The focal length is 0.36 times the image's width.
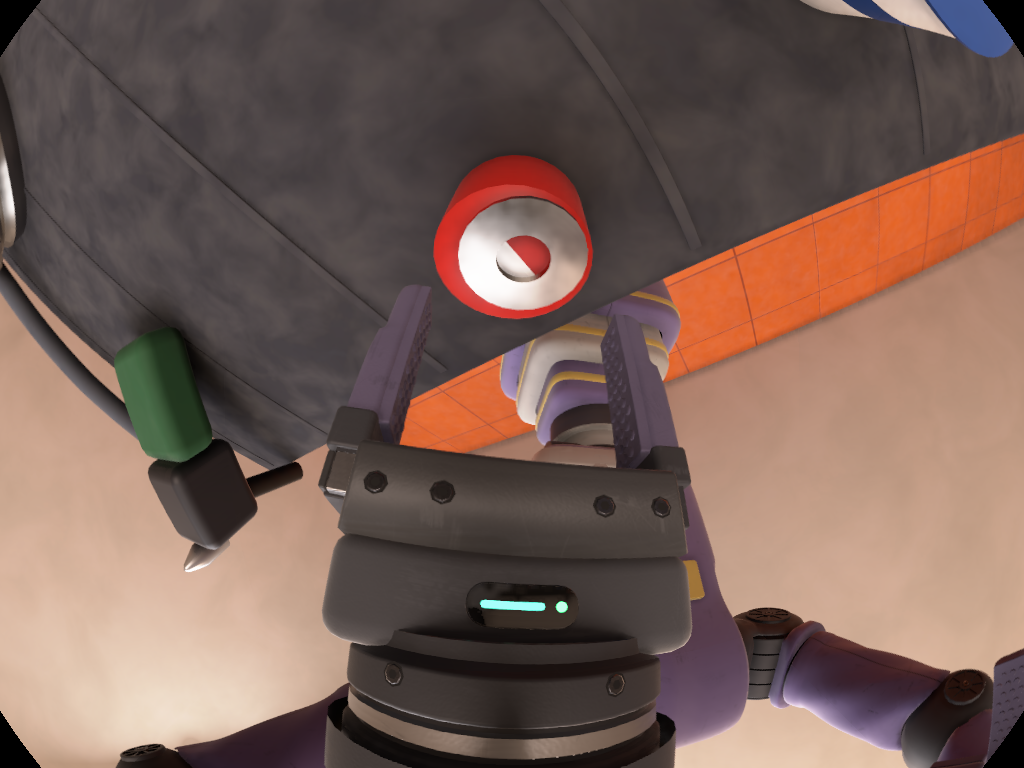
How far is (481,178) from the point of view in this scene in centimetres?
13.9

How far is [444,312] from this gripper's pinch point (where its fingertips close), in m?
0.122

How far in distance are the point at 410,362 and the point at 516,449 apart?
1629 mm

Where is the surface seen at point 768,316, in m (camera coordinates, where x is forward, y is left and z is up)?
(1.072, -0.917, 0.241)

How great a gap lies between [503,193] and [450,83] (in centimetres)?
6.8

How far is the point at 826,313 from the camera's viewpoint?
1016 millimetres

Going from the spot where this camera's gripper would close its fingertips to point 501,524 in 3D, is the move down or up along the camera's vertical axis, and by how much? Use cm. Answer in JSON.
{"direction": "down", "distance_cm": 5.0}

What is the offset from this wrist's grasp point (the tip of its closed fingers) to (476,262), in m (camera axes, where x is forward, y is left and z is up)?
(0.012, 0.017, 0.024)

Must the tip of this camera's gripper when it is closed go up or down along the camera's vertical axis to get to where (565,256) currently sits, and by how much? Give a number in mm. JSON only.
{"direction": "up", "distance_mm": 26}

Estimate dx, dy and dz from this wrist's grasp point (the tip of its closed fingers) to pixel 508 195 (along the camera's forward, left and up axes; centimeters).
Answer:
(-0.1, 0.5, 4.8)

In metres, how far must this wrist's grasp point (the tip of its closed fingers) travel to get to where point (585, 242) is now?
0.041

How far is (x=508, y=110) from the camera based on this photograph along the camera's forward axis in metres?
0.136

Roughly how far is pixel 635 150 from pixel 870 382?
1.323 metres

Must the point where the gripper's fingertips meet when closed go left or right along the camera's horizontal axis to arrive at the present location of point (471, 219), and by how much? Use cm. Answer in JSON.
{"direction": "left", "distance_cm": 1.9}

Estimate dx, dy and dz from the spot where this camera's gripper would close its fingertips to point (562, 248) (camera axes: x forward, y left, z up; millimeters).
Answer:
(7, -16, 29)

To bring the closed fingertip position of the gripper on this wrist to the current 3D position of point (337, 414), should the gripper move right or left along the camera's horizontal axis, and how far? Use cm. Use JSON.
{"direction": "left", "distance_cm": 4.5}

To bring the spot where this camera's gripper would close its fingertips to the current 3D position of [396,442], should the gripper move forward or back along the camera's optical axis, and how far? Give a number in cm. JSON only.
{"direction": "back", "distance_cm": 3.3}

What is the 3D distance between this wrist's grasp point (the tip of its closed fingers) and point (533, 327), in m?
0.118

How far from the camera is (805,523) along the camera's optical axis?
77.9 cm

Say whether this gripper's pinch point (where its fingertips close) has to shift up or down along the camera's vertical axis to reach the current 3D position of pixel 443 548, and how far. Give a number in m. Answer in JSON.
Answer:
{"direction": "down", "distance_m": 0.053}
